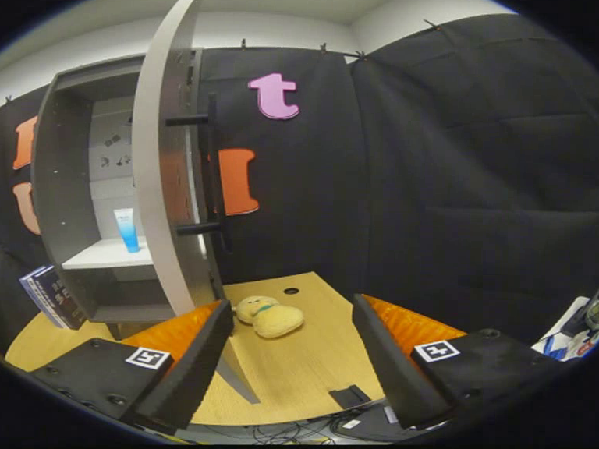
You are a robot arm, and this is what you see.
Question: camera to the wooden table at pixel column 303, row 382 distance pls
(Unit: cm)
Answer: around 47.6 centimeters

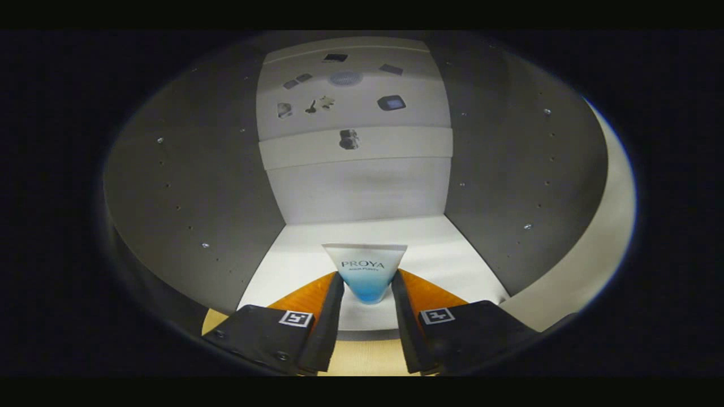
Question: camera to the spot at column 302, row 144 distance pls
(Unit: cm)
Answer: around 30.6 centimeters

